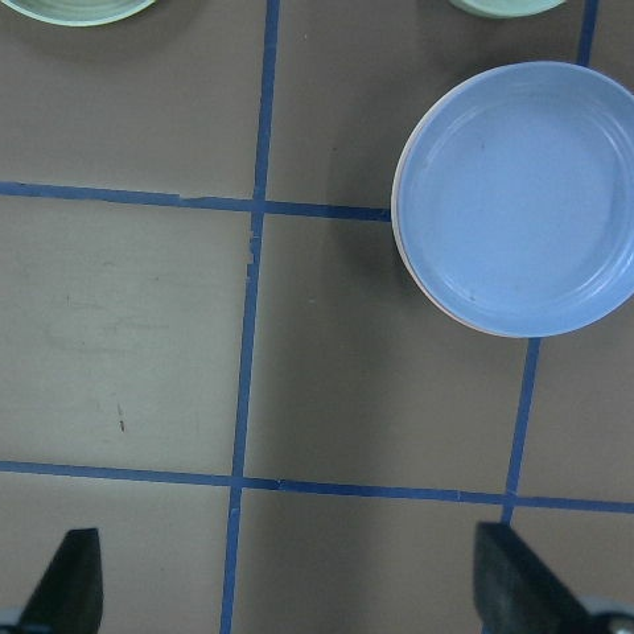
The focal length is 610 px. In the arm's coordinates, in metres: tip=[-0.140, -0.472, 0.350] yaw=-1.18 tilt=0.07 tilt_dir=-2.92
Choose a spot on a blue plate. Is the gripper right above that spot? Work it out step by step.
Blue plate: pixel (525, 194)
Where the gripper would land: (256, 310)
Gap right in the image ≈ 0.213 m
Gap up in the image ≈ 0.095 m
Image right, in the arm's axes = (cos(yaw), sin(yaw)) = (cos(-1.18), sin(-1.18)) = (0.381, -0.925)
Image up, in the arm's axes = (-sin(yaw), cos(yaw)) = (0.925, 0.381)
Move = gap right × image right + gap up × image up = 0.213 × (0.381, -0.925) + 0.095 × (0.925, 0.381) = (0.169, -0.161) m
Goal = tip + move = (-0.140, -0.472) + (0.169, -0.161) = (0.029, -0.633) m
Length of the move = √(0.169² + (-0.161)²) = 0.233 m
Lined up (within 0.02 m)? 0.233 ≥ 0.02, so no
